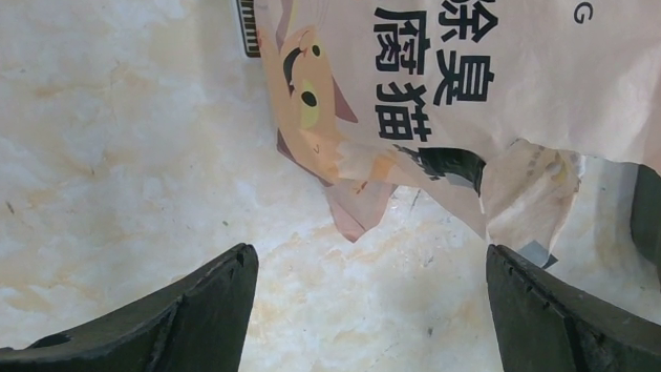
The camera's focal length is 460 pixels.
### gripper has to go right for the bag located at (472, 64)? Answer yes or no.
yes

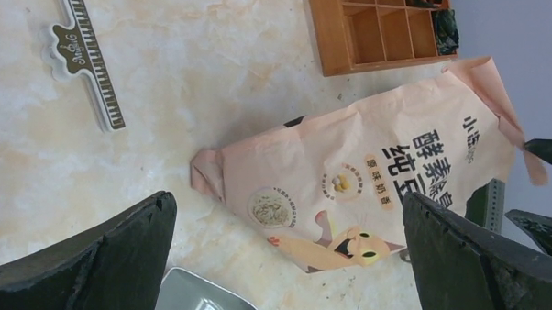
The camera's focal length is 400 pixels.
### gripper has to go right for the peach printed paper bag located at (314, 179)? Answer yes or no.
yes

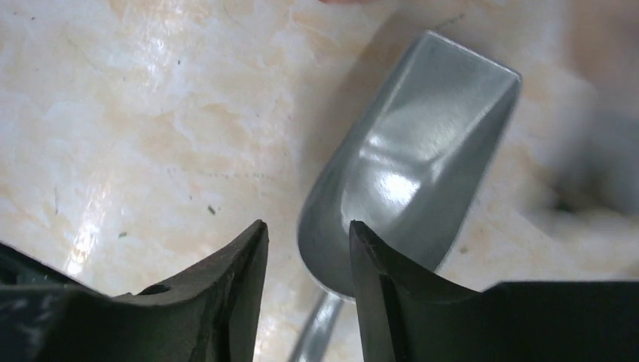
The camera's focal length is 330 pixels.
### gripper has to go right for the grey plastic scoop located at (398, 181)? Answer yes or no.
yes

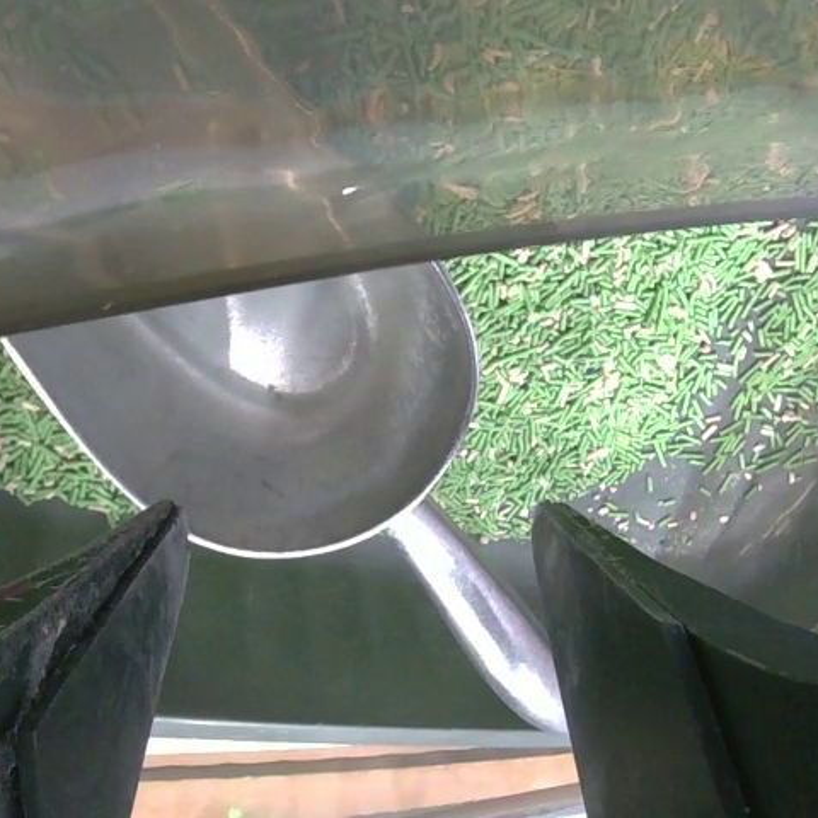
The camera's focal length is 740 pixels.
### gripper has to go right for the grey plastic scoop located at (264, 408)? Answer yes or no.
no

